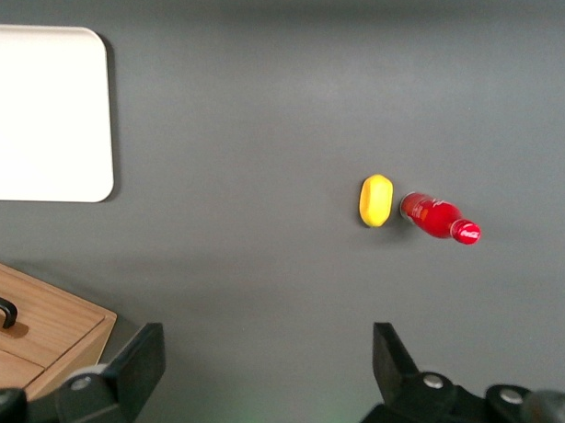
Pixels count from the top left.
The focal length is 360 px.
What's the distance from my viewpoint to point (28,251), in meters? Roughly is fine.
0.60m.
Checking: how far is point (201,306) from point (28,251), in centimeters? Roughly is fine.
30cm.
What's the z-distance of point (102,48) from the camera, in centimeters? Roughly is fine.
54cm.
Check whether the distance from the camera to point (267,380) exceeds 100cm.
Nope.
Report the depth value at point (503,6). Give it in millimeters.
536mm.
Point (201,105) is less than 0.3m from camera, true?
Nope.
